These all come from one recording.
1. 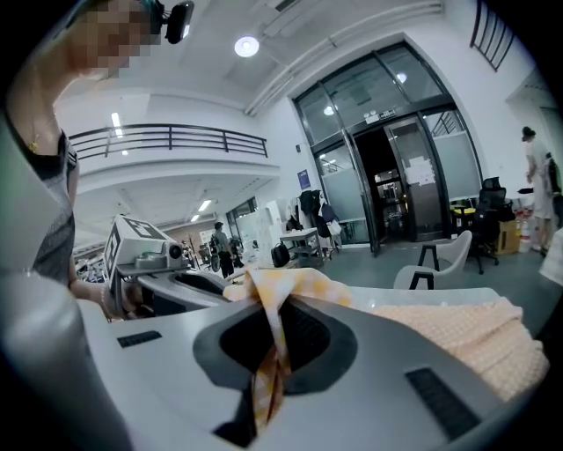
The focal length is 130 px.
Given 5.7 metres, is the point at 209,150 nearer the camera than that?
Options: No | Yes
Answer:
Yes
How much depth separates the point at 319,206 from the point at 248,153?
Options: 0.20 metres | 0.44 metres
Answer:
0.44 metres
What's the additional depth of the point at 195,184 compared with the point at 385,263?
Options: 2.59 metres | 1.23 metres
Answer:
1.23 metres
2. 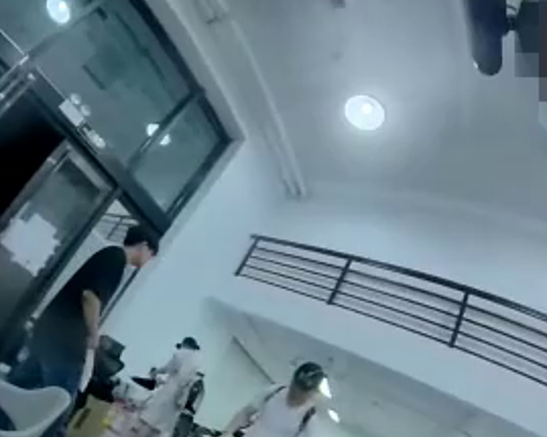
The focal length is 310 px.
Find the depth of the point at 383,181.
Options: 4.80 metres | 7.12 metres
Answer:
4.80 metres
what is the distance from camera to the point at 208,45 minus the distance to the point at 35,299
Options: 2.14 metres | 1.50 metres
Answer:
1.50 metres
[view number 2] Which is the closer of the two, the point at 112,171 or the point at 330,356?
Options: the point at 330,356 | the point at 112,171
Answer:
the point at 112,171
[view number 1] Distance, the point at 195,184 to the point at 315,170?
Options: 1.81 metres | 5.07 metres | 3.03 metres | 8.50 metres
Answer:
3.03 metres
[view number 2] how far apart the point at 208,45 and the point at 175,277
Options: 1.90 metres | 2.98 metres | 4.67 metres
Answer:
2.98 metres
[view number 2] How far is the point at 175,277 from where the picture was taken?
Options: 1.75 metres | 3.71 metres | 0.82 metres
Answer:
3.71 metres
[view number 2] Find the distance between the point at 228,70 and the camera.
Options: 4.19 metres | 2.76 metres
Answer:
4.19 metres
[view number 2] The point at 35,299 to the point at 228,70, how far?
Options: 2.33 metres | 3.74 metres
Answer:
3.74 metres
